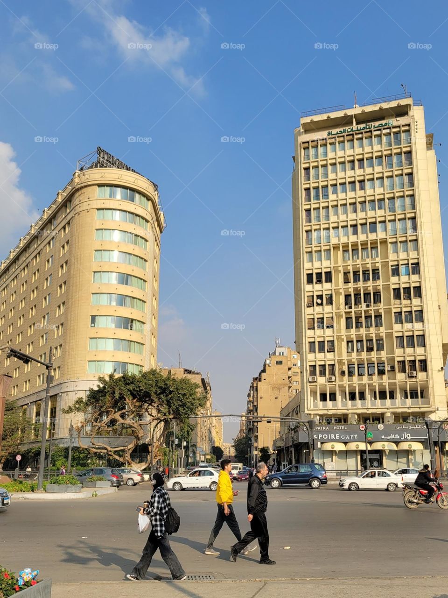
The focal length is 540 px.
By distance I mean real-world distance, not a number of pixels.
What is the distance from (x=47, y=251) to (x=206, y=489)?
155 feet

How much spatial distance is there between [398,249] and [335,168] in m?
12.3

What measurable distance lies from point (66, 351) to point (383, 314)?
3481 centimetres

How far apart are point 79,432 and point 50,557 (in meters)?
40.9

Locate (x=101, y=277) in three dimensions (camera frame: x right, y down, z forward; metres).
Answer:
(-13.38, -2.31, 59.28)

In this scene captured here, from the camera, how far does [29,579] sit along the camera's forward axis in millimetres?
5082

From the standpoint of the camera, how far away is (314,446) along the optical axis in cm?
5812

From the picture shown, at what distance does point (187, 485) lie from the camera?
36.2 m

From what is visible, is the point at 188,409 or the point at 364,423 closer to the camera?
the point at 188,409

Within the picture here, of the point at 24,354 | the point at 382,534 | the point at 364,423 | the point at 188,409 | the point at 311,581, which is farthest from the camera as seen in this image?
the point at 364,423

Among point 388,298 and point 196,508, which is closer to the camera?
point 196,508

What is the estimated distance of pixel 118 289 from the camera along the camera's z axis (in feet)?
194

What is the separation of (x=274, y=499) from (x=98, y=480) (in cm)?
1488

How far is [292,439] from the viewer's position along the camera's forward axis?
2734 inches

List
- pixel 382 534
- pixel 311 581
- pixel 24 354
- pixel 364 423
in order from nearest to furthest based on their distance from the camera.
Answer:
pixel 311 581, pixel 382 534, pixel 24 354, pixel 364 423

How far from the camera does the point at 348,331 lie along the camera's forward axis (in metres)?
60.4

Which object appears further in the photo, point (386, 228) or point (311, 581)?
point (386, 228)

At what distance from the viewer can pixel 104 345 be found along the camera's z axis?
57.8 m

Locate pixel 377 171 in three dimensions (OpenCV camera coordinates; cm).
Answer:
(1763, -1458, 6244)

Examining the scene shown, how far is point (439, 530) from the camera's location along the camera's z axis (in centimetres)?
1308

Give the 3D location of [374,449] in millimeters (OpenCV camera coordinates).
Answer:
(15266, 15219, 55250)

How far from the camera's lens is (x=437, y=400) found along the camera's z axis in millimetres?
55344

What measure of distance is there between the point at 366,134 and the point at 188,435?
1686 inches
